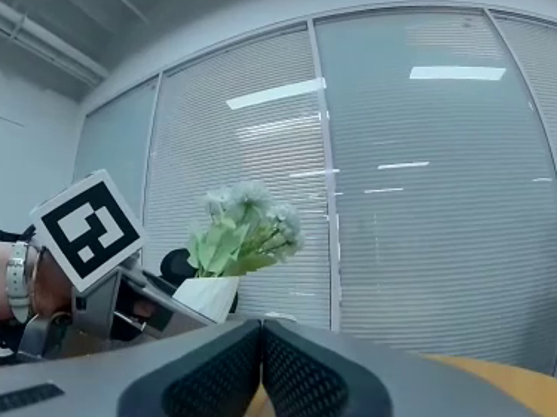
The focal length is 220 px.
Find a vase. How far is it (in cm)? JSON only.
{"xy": [210, 296], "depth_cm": 21.1}
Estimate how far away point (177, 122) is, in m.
1.313
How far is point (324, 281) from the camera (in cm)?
90.1
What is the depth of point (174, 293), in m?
0.232
